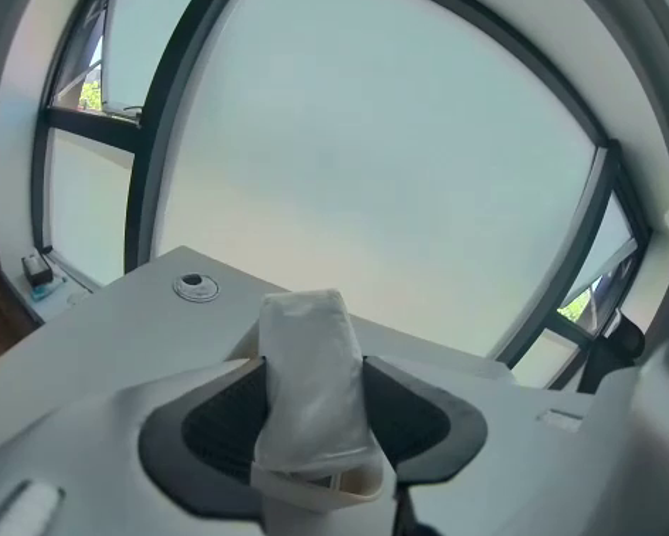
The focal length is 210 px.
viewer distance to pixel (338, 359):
3.9 in
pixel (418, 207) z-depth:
25.7 in
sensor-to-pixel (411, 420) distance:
2.6 in
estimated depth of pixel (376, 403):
3.4 in
